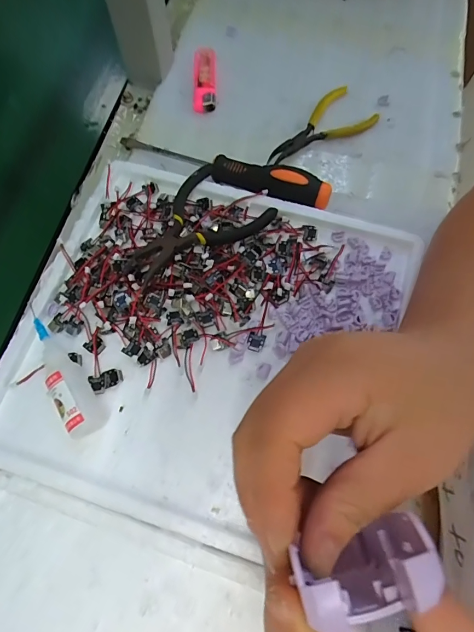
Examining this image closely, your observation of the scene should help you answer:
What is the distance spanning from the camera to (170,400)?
26.9cm

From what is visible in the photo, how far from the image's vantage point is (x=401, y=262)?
0.306 metres

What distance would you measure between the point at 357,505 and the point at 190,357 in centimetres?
16.4

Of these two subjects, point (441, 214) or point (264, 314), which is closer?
point (264, 314)

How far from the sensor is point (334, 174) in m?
0.357

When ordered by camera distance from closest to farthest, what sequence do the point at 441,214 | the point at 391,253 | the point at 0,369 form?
the point at 0,369 < the point at 391,253 < the point at 441,214

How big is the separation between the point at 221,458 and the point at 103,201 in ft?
0.735

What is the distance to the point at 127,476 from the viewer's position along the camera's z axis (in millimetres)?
255

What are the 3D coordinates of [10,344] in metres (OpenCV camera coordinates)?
(-0.163, 0.021, 0.278)

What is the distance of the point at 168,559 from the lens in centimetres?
23.2

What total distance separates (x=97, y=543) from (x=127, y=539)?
0.019m

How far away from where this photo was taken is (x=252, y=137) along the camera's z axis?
379 millimetres

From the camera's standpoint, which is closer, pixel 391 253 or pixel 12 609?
pixel 12 609

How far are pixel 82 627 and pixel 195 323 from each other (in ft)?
0.647

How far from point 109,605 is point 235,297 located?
0.213 meters

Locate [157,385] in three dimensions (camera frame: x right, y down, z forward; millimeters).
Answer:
(-56, 49, 273)

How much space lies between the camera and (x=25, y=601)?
0.766ft

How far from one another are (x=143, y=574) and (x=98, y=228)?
0.250 metres

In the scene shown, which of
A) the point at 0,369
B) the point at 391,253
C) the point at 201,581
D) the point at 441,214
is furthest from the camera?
the point at 441,214

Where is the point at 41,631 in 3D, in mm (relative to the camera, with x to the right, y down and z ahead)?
(-115, 186, 228)

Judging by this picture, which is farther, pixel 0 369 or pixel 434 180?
pixel 434 180

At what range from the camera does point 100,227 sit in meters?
0.319

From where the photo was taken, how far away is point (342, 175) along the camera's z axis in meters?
0.354
